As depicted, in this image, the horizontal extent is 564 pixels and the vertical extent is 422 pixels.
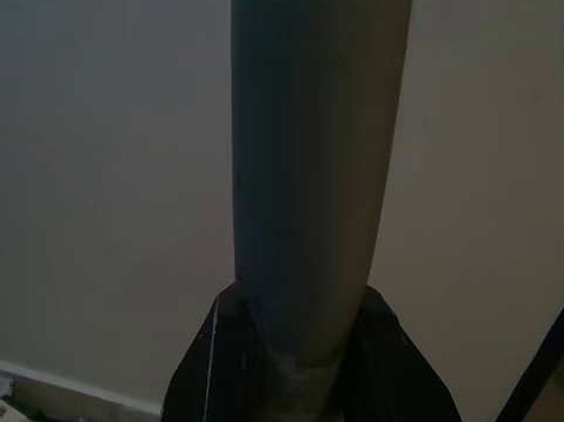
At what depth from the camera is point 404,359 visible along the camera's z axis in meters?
0.076

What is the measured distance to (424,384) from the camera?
7.3cm

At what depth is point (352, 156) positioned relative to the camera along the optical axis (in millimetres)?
66

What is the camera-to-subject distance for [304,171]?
65 mm

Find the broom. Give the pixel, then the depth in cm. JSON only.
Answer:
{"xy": [314, 178], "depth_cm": 6.6}

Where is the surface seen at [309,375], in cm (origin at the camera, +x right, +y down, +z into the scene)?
(0.4, 2.8, 8.4)

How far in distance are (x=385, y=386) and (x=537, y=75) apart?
547 mm

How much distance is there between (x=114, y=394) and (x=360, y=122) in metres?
0.817

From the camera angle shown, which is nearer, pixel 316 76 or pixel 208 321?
pixel 316 76

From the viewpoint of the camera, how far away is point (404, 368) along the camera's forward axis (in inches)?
2.93

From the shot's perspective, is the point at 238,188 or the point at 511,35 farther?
the point at 511,35

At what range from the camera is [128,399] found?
767mm

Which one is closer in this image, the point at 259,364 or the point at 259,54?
the point at 259,54

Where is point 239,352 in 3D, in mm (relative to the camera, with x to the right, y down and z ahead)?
(-7, 21, 73)

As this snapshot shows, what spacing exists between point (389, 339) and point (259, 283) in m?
0.023

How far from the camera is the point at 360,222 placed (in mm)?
73

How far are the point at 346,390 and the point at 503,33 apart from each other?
52.0 centimetres

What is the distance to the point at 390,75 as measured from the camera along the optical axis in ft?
0.210
